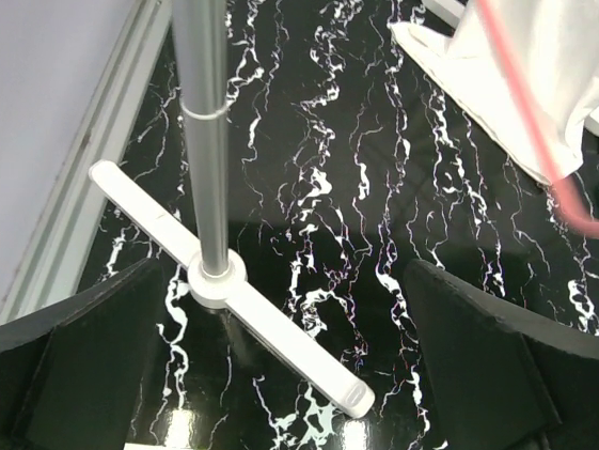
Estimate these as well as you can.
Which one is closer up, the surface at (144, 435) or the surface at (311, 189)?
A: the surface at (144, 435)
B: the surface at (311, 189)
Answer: A
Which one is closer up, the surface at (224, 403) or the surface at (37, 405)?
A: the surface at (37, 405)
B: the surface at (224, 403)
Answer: A
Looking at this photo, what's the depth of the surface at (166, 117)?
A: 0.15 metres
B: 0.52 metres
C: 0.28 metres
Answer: B
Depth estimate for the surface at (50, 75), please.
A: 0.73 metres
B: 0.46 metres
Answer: B
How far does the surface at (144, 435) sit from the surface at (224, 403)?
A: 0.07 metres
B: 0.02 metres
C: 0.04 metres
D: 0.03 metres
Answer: A
